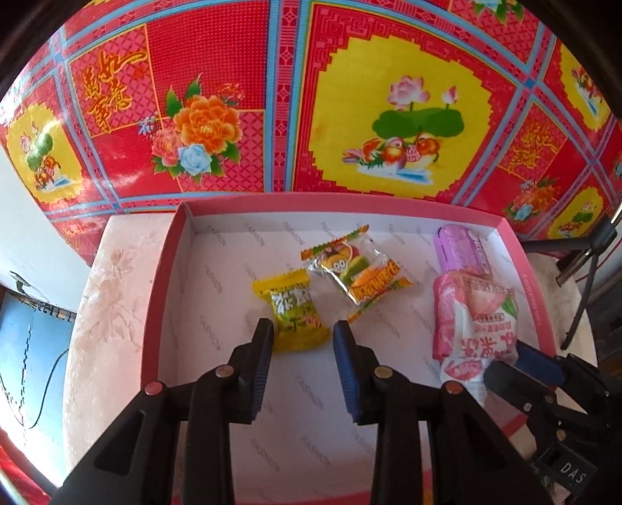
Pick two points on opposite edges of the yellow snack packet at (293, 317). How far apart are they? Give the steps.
Physical size ≈ 4.2 cm
Endpoints: (279, 275), (305, 350)
Size in pixels = sqrt((305 - 279)^2 + (350 - 275)^2) = 79 px
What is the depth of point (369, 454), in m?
0.095
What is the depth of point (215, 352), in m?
0.117
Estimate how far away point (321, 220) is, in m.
0.160
